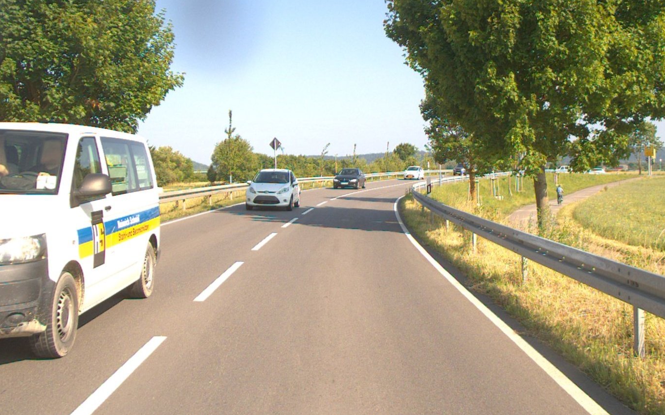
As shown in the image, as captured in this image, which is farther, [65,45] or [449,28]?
[65,45]

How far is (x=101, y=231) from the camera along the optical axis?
24.4 ft

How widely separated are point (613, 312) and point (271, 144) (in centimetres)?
4239

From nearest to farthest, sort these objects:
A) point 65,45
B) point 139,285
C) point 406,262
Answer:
point 139,285 → point 406,262 → point 65,45

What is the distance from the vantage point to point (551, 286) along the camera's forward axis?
9.97 metres

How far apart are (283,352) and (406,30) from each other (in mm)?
17821

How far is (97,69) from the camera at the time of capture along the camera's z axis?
69.0 ft

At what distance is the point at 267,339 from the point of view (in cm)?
721

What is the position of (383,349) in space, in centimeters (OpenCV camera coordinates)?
(44, 117, 687)

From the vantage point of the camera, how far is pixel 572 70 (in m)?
17.2

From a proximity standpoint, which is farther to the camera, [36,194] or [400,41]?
[400,41]

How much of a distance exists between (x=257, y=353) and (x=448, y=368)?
63.3 inches

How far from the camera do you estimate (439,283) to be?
10851 mm

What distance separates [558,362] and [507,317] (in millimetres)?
1910

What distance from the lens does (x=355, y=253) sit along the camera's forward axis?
1487 centimetres

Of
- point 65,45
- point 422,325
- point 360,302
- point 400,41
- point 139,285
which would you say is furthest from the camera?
point 400,41

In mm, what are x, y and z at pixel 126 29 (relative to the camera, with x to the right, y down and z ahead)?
(-5786, -4780, 22115)

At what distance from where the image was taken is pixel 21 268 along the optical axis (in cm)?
671

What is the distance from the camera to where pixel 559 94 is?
18.6 metres

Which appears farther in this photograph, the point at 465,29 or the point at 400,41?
the point at 400,41

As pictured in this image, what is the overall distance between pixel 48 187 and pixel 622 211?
47019 mm

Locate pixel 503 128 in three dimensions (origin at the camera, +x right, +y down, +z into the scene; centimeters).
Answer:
(402, -177, 1843)

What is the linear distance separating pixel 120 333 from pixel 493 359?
3.43 metres
